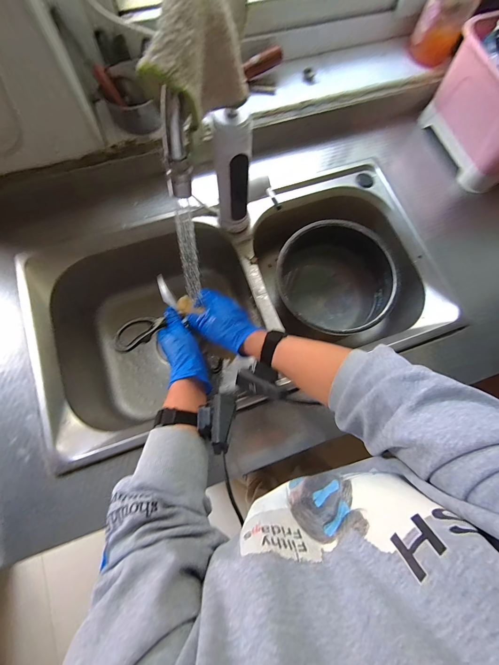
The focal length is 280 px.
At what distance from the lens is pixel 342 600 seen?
7.28 inches

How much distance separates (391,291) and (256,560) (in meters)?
0.501

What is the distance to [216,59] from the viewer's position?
0.229 metres

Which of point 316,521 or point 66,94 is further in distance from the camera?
point 66,94

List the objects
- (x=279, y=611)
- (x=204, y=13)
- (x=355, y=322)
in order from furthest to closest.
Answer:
(x=355, y=322), (x=204, y=13), (x=279, y=611)

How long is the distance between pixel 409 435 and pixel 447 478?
0.120 feet

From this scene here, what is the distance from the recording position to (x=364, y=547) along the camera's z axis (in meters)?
0.209

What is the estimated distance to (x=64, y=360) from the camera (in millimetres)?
570

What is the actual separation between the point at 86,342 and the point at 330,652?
0.628m

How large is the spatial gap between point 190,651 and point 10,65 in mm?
632

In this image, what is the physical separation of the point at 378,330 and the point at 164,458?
52.7 cm

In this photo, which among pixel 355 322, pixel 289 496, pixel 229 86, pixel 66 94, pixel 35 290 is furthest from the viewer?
pixel 355 322

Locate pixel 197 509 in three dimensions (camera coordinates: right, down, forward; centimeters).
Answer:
(-5.4, 18.3, 29.0)

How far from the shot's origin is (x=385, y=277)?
1.884 ft

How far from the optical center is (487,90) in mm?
495

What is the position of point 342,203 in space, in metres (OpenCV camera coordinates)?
(0.208, -0.290, 0.628)

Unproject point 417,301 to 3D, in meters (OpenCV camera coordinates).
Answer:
(0.336, -0.062, 0.559)

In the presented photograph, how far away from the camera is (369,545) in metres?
0.206

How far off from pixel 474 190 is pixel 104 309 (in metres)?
0.835

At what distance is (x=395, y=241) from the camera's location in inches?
22.96

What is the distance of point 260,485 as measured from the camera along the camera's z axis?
3.399 feet

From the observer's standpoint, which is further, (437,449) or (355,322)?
(355,322)

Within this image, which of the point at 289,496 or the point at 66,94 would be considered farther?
the point at 66,94
